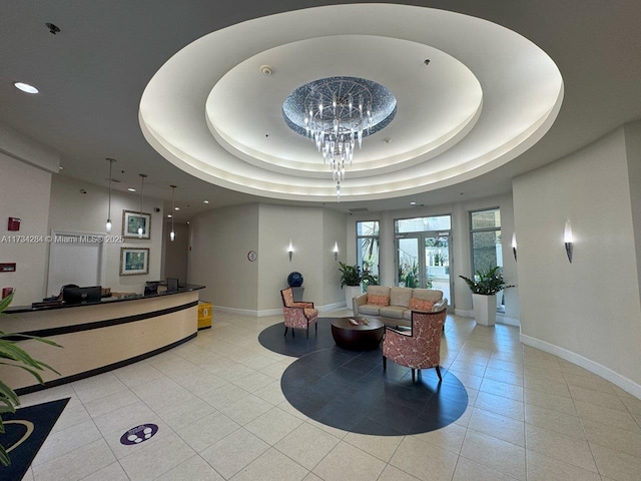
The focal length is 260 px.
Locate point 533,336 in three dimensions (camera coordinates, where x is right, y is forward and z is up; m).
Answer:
(4.11, 5.02, -1.85)

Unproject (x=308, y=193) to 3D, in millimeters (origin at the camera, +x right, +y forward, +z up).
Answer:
(-350, 7887, 1413)

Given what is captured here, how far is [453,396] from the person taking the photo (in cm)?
326

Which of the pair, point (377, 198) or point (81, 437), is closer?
point (81, 437)

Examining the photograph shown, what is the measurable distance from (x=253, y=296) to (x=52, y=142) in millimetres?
5237

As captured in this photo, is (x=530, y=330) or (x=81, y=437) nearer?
(x=81, y=437)

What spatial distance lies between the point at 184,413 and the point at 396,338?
2.79m

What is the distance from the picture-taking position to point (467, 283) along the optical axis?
736 centimetres

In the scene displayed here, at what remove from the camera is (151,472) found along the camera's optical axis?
2.09 metres

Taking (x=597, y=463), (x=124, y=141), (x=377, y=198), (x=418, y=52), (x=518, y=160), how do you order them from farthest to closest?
(x=377, y=198), (x=518, y=160), (x=124, y=141), (x=418, y=52), (x=597, y=463)

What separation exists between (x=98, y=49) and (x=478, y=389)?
544cm

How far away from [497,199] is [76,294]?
30.1ft

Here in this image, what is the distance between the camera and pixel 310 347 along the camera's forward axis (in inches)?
199

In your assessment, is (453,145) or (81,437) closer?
(81,437)

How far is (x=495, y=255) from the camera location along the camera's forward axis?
23.6 ft

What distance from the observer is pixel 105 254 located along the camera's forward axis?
20.6 feet

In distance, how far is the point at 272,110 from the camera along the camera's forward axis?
4.28 metres

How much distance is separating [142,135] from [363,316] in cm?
546

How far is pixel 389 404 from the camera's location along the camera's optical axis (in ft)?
10.1

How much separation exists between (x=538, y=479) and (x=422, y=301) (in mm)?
4482

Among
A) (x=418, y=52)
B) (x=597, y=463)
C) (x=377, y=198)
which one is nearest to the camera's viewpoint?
(x=597, y=463)

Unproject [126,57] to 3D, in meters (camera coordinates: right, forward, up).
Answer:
(-1.70, 2.28, 1.60)

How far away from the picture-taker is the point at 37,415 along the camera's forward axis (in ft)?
9.28
